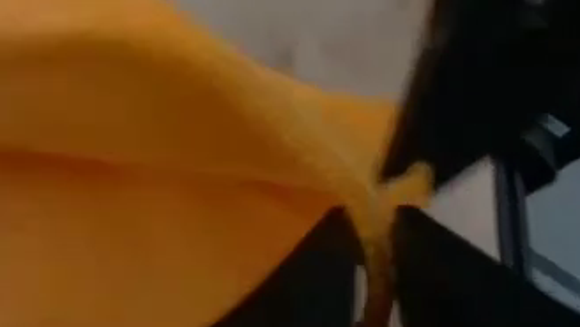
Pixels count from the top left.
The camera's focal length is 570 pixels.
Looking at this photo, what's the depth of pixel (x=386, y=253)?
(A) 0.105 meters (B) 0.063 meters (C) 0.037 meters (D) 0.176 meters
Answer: A
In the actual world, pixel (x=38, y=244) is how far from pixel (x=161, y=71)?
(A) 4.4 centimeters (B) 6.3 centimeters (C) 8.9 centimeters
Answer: A
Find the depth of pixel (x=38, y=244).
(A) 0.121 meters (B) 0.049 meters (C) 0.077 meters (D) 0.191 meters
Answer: A
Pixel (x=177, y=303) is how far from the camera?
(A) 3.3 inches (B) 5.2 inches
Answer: B
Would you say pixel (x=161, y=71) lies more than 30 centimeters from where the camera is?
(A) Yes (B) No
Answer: B
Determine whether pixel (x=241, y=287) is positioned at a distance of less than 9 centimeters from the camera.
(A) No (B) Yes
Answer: A
